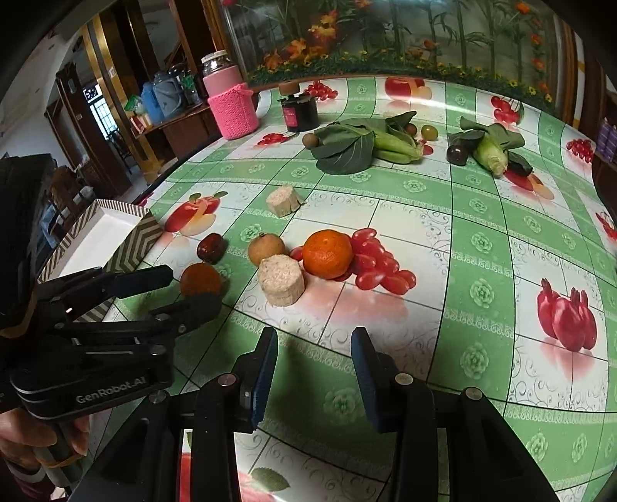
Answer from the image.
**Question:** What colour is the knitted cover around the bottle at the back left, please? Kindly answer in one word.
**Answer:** Pink

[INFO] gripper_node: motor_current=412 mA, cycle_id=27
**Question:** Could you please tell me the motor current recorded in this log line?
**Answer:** The recorded motor current is 412 mA.

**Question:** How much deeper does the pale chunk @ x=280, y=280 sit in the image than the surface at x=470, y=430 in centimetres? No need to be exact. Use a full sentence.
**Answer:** Along the optical axis, the pale chunk @ x=280, y=280 is offset behind the surface at x=470, y=430 by 10 centimetres.

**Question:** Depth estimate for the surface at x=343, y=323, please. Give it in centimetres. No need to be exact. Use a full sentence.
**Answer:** The distance between the camera and the surface at x=343, y=323 comes out to 14 centimetres.

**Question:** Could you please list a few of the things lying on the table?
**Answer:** Orange fruit, pale chunks, leafy green vegetables, small bottle

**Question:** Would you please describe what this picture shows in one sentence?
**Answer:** Black robot grippers reach over a table with a patterned cloth, on which some food items and a few containers are set out.

